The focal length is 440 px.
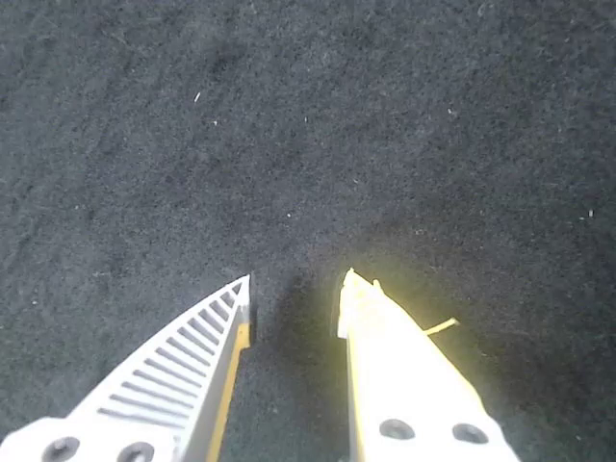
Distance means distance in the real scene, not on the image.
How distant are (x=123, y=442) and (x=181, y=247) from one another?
78 millimetres

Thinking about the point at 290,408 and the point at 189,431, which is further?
the point at 290,408

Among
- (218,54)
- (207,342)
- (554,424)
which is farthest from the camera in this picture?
(218,54)

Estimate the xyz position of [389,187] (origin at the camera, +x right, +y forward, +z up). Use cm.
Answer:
(2.8, 13.3, 1.2)

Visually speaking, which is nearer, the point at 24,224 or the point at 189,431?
the point at 189,431

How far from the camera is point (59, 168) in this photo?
0.491ft

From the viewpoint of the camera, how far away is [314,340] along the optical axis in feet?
0.433

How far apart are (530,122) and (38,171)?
15.9 centimetres

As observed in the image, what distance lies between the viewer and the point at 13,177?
0.152 meters

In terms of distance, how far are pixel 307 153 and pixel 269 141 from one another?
0.013 m

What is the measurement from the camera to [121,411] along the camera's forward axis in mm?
78

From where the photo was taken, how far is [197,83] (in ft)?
0.476

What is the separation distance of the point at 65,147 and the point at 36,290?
49 millimetres

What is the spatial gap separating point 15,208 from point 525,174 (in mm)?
164

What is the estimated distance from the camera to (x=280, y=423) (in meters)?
0.131

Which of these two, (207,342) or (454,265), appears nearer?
(207,342)

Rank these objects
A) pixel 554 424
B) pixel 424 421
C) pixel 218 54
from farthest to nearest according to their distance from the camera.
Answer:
pixel 218 54
pixel 554 424
pixel 424 421

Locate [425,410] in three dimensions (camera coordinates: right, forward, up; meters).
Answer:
(0.023, 0.077, -0.033)

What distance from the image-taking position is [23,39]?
6.16 inches

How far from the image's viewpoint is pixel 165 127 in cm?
14.5

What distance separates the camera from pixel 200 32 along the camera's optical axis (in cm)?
14.7

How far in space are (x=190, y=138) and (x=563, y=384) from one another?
0.436ft

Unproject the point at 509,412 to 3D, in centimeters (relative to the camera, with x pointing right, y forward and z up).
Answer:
(5.9, 12.3, -5.2)
